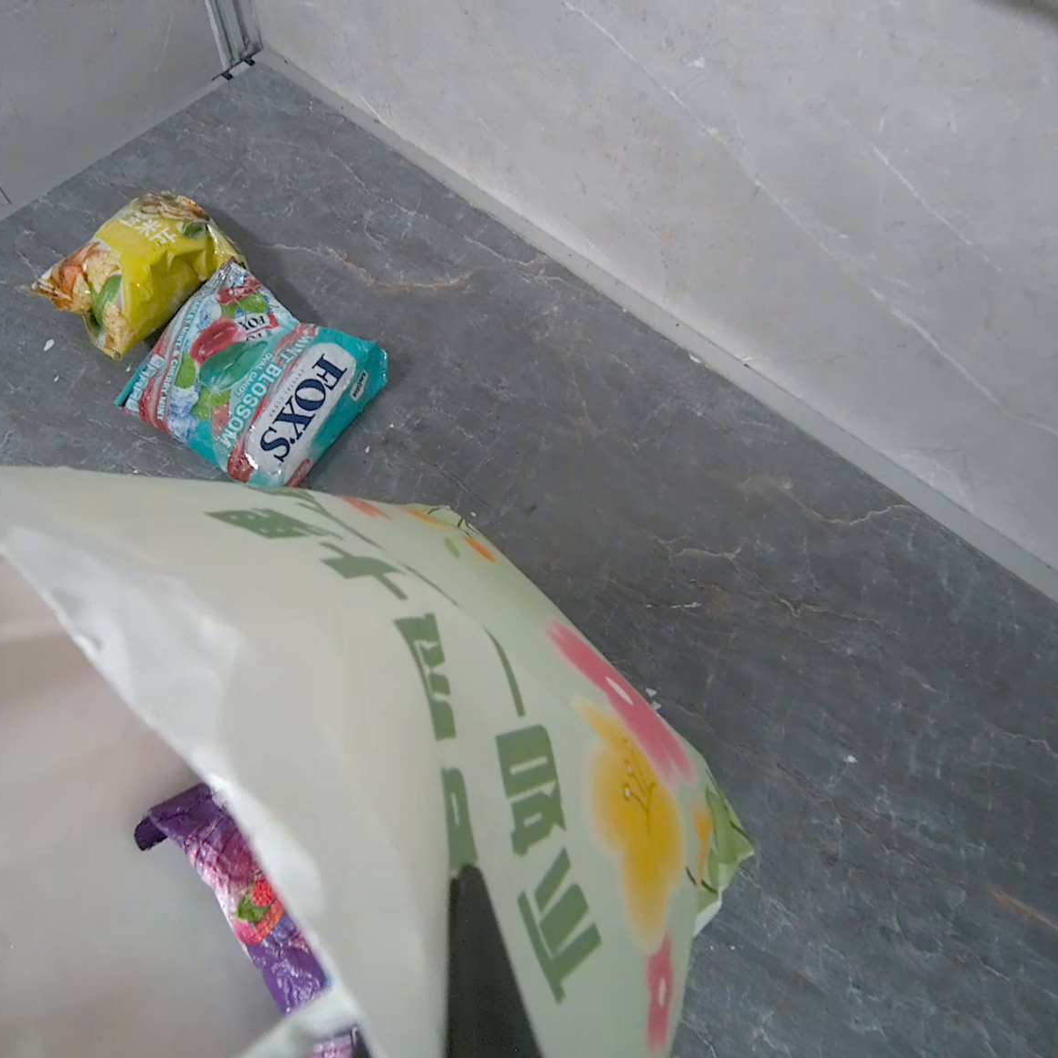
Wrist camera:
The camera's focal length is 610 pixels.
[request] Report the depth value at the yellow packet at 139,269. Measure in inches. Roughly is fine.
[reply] Depth: 16 inches.
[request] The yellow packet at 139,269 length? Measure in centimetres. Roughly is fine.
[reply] close to 11 centimetres
